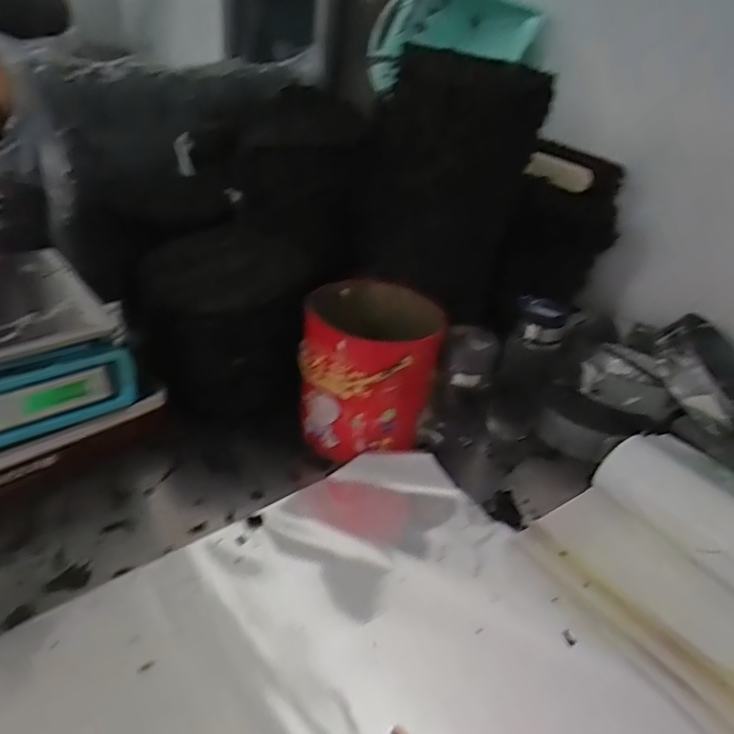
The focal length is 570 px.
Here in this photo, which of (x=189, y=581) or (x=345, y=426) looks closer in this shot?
(x=189, y=581)

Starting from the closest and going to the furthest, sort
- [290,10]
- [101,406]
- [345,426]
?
[101,406]
[345,426]
[290,10]

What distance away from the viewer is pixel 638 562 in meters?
0.699

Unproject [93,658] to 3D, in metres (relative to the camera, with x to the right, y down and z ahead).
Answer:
(-0.228, 0.243, 0.471)

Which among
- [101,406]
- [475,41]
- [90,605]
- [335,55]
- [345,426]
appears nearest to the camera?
[90,605]

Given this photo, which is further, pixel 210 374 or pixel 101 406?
pixel 210 374

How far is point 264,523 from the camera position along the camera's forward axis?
62.8 cm

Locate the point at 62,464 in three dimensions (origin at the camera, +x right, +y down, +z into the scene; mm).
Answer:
(-348, 111, 645)

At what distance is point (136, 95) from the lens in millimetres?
1541

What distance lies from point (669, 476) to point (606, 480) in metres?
0.072

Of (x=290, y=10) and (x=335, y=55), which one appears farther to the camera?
(x=290, y=10)

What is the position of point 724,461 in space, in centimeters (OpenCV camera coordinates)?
(51.3, 13.6, 81.1)

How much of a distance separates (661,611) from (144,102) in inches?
65.60

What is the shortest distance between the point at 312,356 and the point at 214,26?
84.45 inches

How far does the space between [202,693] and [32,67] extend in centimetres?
147.8

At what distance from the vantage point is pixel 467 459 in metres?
0.842

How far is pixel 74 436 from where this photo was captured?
2.101 ft

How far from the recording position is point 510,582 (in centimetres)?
59.5

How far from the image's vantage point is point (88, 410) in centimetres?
63.0

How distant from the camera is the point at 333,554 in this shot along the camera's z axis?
60.5 centimetres

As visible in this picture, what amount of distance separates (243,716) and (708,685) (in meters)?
0.419

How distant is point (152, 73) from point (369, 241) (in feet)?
3.631

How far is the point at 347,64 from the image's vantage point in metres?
1.791
